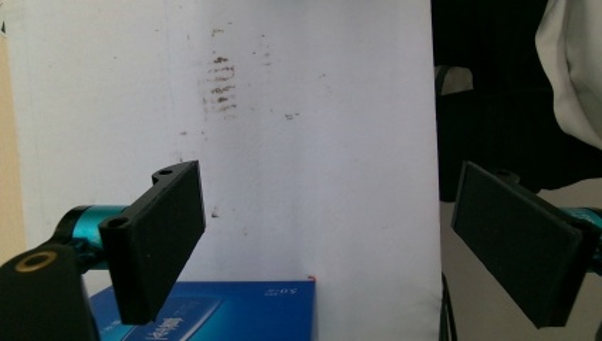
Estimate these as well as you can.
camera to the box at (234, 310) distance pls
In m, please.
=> 0.294 m from the camera.
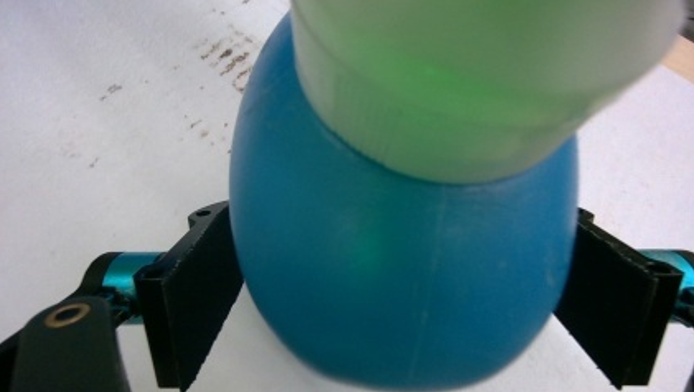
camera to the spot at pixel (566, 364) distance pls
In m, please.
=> 0.195 m from the camera.
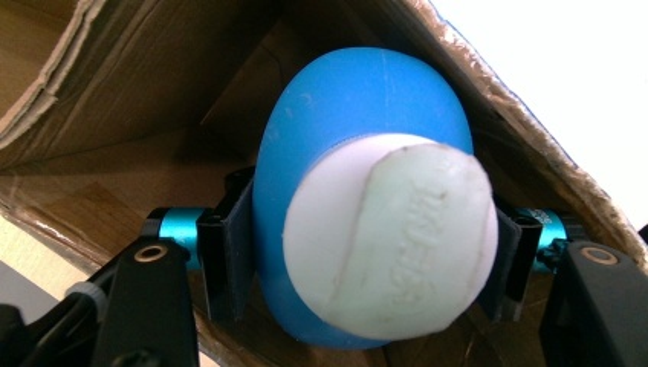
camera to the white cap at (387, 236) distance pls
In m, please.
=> 0.061 m from the camera.
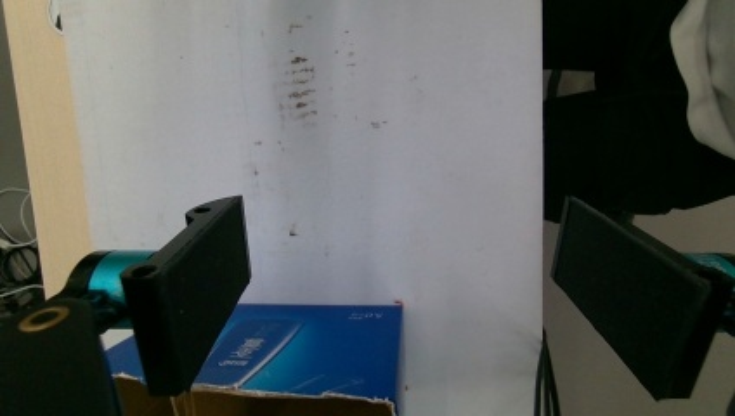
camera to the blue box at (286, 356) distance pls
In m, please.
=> 0.299 m from the camera.
